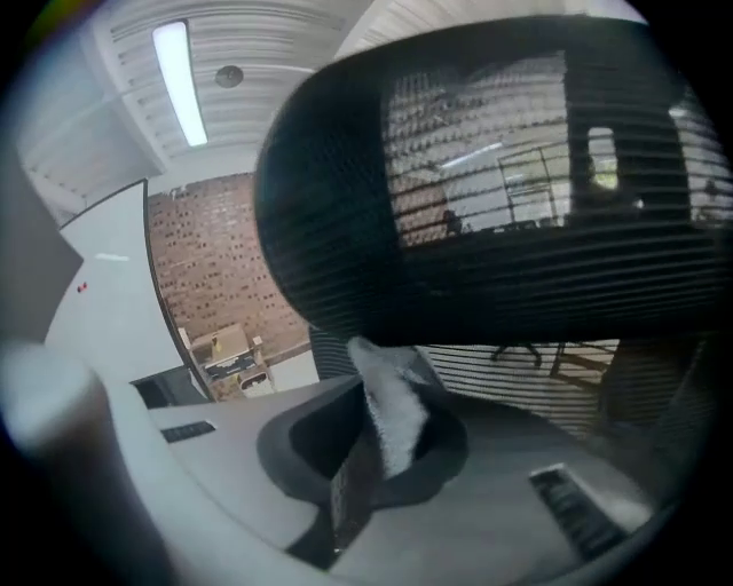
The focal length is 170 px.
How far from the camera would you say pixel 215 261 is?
5.635 feet

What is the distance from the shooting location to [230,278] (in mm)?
1854

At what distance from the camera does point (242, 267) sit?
1.97 m

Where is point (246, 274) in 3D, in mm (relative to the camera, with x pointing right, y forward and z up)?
(-1589, 2023, 210)

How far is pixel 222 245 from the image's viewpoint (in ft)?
5.83

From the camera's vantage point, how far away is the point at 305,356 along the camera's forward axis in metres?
1.76

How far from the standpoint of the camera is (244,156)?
169.6 centimetres

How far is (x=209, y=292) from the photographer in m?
1.65

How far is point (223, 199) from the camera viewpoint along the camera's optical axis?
1734mm

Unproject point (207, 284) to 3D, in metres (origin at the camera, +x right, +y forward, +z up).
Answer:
(-1.899, 1.640, 0.066)

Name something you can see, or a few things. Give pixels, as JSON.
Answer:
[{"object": "pale grey cloth", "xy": [392, 406]}]
